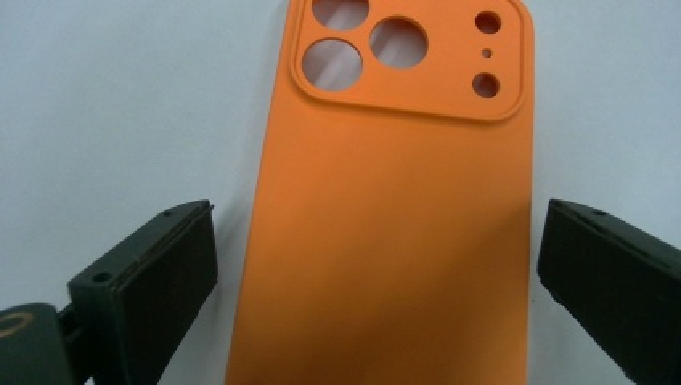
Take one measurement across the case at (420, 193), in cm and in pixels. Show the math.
Real span ≈ 7.5 cm
Endpoints: (257, 189), (529, 197)
Span in the image = √((529 - 257)² + (197 - 189)²) = 272 px
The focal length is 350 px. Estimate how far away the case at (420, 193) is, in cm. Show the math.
Depth = focal length × real span / span in the image = 350 × 7.5 / 272 = 9.7 cm
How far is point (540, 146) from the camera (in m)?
0.107
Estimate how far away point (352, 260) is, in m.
0.091
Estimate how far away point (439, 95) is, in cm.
9.7
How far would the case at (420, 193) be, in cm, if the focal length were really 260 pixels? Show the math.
Depth = focal length × real span / span in the image = 260 × 7.5 / 272 = 7.2 cm
